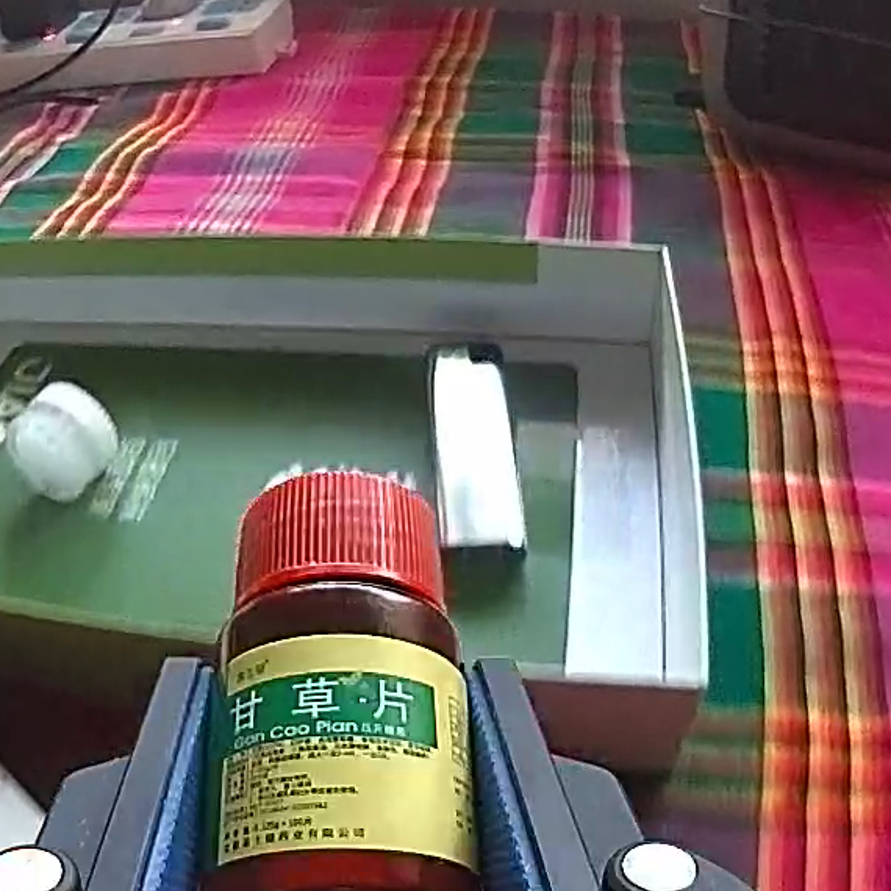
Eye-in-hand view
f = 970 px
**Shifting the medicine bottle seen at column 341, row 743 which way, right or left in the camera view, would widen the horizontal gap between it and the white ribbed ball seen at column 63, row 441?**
right

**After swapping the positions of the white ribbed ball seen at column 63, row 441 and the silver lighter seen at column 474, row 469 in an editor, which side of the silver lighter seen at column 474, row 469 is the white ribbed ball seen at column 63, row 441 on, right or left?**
right

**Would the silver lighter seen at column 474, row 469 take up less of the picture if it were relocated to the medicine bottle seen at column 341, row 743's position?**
no

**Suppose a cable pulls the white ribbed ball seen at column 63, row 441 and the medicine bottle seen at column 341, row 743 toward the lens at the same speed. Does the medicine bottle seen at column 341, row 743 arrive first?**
yes

